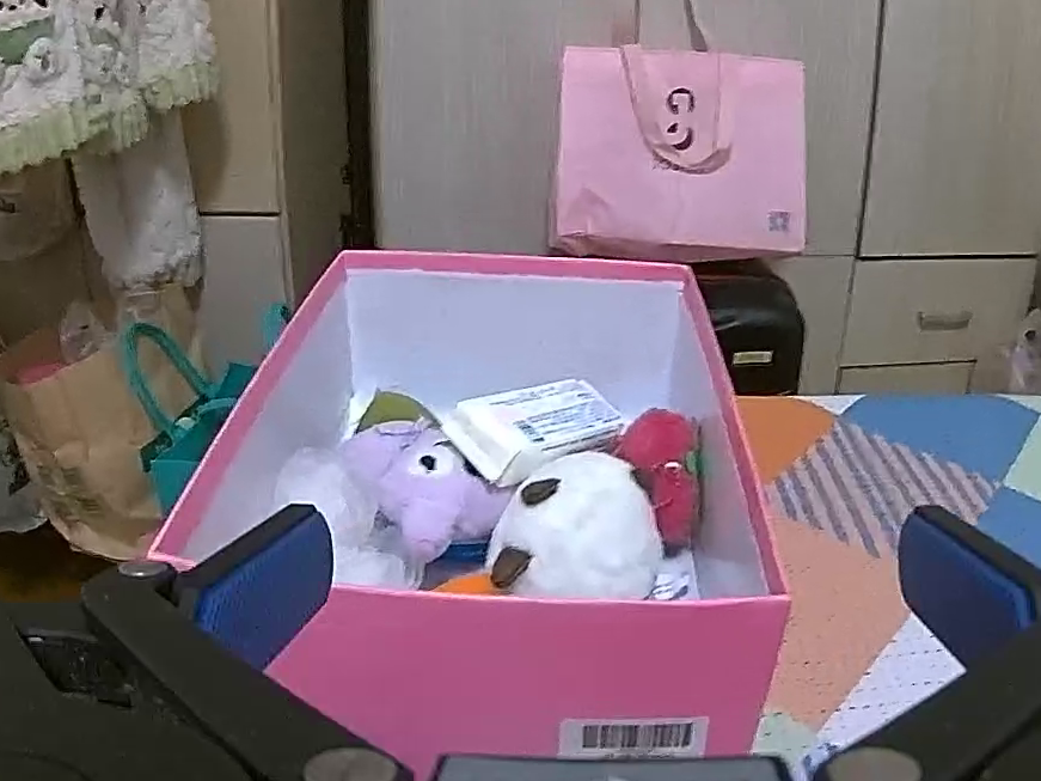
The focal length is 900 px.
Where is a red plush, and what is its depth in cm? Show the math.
Location: (668, 459)
Endpoints: (640, 416), (698, 520)
Span in pixels = √((698 − 640)² + (520 − 416)²) = 119 px
True span ≈ 5.8 cm
Depth = focal length × true span / span in pixels = 900 × 5.8 / 119 = 43.9 cm
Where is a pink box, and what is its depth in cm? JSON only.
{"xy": [477, 645], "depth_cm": 25.8}
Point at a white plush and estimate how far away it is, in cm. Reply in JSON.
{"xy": [585, 531], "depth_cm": 35.3}
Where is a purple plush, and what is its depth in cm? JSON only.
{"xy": [423, 489], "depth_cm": 38.4}
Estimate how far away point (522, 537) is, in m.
0.356
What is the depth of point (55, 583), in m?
1.218
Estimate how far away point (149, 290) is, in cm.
118.4
